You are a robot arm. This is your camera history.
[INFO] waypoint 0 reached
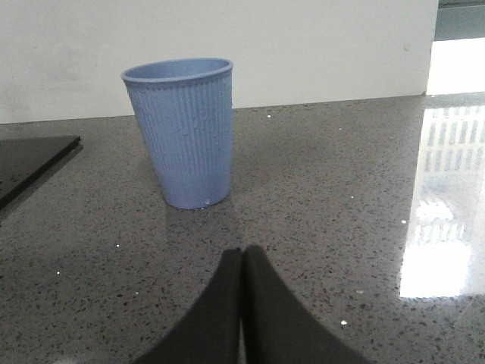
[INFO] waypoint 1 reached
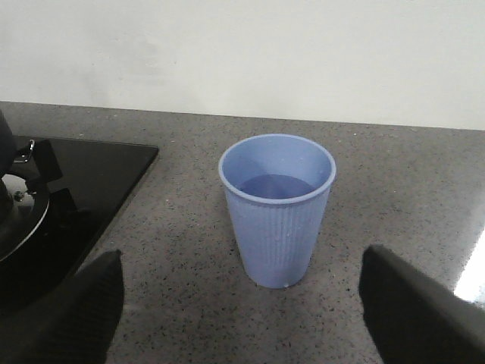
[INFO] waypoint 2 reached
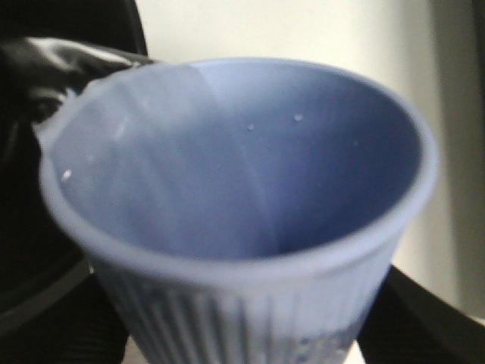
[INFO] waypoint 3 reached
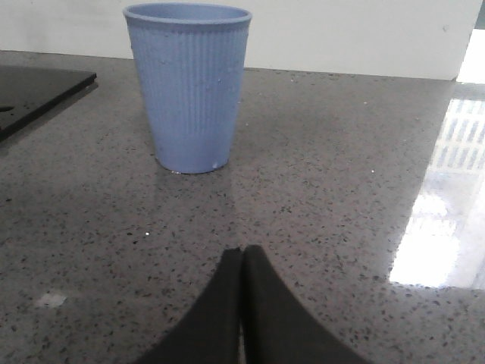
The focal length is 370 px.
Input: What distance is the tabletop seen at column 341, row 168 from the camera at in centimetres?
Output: 29.7
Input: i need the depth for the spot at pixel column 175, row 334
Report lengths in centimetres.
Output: 7.0
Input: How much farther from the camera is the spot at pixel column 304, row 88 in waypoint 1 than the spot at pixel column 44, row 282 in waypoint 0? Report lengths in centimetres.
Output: 26.1
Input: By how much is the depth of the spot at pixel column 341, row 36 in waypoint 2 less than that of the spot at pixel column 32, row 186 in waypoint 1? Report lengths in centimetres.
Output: 7.3
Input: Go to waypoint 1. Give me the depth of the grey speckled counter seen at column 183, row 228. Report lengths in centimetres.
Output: 36.9
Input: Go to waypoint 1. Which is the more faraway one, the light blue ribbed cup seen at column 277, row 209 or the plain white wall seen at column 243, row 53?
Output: plain white wall
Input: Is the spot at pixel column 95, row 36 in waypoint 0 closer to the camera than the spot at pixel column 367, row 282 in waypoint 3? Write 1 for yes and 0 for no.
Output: 0
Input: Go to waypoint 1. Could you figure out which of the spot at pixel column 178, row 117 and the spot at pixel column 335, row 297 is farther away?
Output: spot at pixel column 178, row 117
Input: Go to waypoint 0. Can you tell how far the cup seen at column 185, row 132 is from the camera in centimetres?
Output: 26.2
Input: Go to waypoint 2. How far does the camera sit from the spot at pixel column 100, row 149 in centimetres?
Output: 9.4
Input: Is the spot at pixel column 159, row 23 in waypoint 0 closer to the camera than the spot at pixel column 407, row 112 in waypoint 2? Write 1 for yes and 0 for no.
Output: 0
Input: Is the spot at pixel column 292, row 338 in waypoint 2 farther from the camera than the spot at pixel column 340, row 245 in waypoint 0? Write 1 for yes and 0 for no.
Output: 0
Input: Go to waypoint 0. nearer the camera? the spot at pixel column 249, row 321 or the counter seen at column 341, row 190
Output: spot at pixel column 249, row 321
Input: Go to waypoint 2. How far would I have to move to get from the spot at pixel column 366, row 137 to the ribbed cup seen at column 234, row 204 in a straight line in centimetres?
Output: 5.4
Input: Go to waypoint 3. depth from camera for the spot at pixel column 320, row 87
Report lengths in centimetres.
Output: 46.8
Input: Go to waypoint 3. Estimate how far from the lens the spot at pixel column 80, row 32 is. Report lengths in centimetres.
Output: 53.7
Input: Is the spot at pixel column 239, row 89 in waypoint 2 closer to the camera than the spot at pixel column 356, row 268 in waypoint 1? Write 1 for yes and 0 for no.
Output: 1
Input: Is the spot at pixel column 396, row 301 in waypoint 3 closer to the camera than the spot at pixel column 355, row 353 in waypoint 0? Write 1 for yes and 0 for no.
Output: 0
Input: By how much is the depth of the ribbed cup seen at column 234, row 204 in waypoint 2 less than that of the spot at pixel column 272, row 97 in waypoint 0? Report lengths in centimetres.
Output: 41.4
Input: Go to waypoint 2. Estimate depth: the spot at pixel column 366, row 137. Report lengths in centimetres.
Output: 9.6
